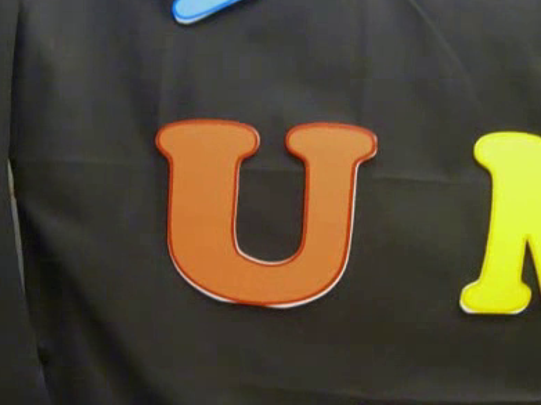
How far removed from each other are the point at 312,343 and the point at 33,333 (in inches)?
18.43

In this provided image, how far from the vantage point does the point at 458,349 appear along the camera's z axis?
58.1 centimetres

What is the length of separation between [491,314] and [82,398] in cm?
71.3

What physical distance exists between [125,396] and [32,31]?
2.424 feet

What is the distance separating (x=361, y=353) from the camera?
1.993 feet

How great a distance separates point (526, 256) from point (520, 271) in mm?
26

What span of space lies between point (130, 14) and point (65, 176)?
31.8cm

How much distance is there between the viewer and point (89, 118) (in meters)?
0.65

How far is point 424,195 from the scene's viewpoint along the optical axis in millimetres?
591

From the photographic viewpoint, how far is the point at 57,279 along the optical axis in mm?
666

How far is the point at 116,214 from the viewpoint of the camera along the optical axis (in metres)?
0.66

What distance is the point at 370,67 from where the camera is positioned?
591 mm

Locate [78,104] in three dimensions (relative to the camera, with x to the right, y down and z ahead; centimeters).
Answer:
(-30.4, -18.2, 64.3)

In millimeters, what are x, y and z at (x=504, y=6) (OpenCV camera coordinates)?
(346, -336, 531)

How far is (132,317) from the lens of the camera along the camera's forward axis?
0.66m

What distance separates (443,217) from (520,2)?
397 mm

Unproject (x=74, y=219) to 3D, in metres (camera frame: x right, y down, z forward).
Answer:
(-0.312, 0.027, 0.654)

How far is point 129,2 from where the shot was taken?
2.093 ft
